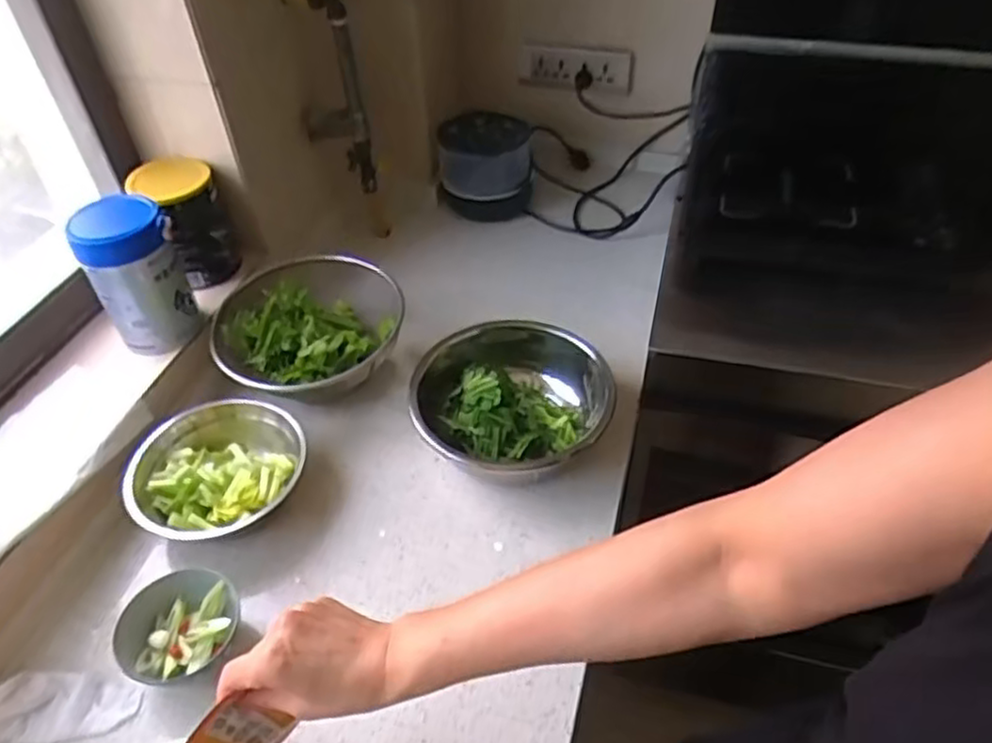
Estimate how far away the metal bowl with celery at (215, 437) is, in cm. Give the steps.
Endpoints: (124, 470), (303, 469)
Actual size ~ 20.0 cm
Size in the image = sqrt((303 - 124)**2 + (470 - 469)**2) = 179 px
Focal length ~ 720 px
Depth = focal length * actual size / size in the image = 720 * 20.0 / 179 = 80.4 cm
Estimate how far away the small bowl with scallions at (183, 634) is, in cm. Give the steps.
Endpoints: (115, 625), (238, 625)
Actual size ~ 11.8 cm
Size in the image = 238 - 115 = 123 px
Depth = focal length * actual size / size in the image = 720 * 11.8 / 123 = 69.1 cm
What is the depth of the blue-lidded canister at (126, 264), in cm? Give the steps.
Endpoints: (101, 197), (177, 350)
Actual size ~ 20.8 cm
Size in the image = sqrt((177 - 101)**2 + (350 - 197)**2) = 171 px
Depth = focal length * actual size / size in the image = 720 * 20.8 / 171 = 87.6 cm
